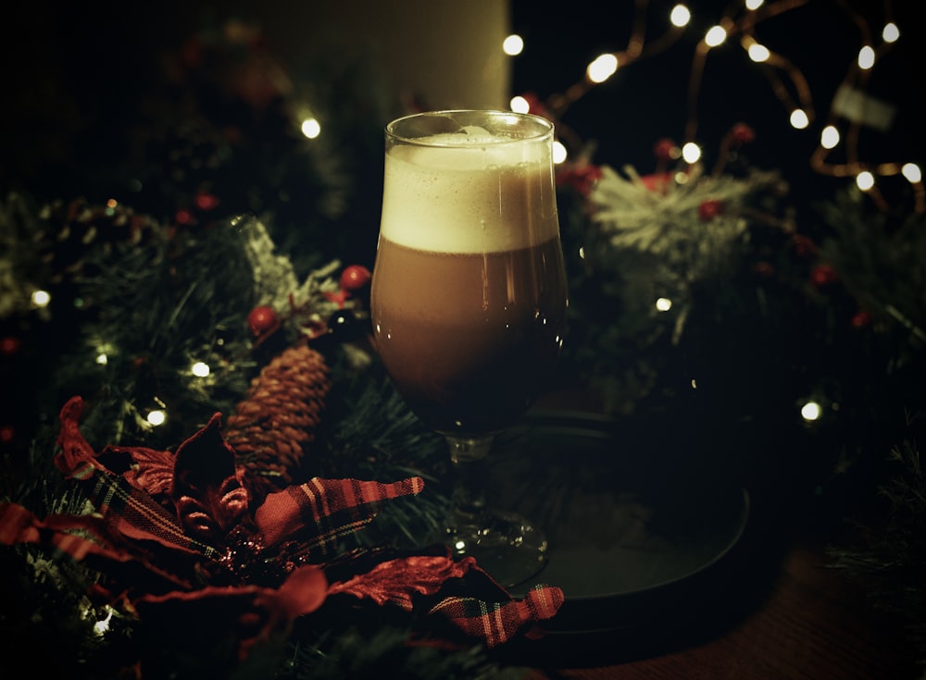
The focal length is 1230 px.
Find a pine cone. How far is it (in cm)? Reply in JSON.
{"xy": [280, 417], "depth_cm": 47.0}
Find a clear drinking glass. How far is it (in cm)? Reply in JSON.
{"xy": [470, 299], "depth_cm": 45.5}
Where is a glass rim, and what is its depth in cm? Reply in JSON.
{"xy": [451, 112], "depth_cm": 48.9}
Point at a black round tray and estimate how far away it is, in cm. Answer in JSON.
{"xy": [617, 516], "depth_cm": 51.3}
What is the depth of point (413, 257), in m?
0.460
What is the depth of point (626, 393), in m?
0.545
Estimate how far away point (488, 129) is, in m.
0.487
